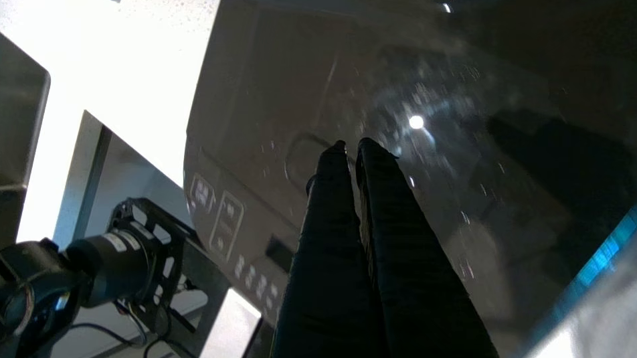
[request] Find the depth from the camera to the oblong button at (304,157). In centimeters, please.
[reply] About 23.5cm
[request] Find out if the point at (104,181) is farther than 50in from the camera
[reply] Nope
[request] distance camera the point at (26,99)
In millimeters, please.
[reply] About 985mm
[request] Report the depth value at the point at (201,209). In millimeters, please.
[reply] About 295mm
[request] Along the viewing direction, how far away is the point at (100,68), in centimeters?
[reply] About 58.0cm
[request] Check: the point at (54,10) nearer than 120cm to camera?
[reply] Yep
